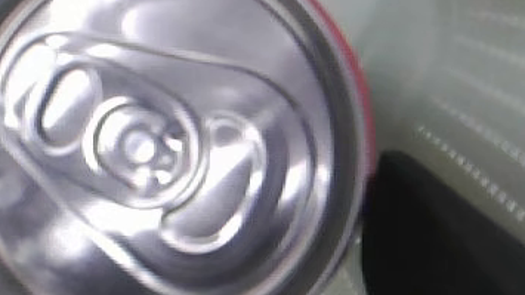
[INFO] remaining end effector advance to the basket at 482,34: 84 mm
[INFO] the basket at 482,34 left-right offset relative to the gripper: Right 84 mm
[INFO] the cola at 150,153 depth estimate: 95 mm
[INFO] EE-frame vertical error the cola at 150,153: Up 23 mm
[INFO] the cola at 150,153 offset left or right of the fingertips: Left 5 mm
